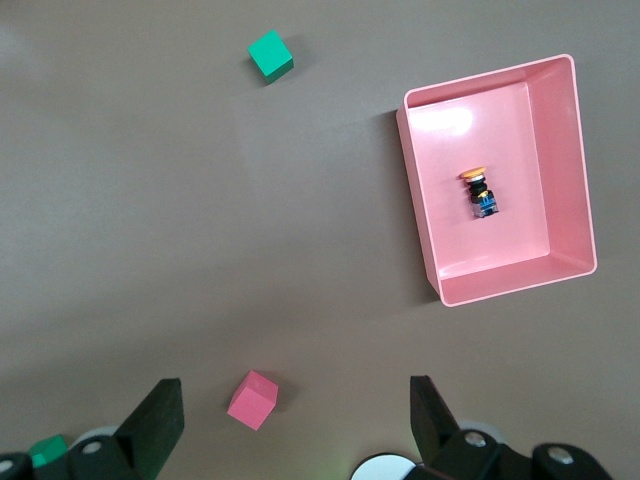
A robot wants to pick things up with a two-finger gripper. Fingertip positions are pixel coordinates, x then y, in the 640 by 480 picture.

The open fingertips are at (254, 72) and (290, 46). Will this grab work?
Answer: Yes

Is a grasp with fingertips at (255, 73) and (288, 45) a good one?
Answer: Yes

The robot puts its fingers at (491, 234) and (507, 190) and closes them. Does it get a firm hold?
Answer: No

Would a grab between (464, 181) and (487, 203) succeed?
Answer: No

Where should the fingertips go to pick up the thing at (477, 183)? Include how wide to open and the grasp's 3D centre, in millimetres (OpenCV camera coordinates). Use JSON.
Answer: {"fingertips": [[461, 198], [491, 188]], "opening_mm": 52, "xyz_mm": [259, -81, 648]}

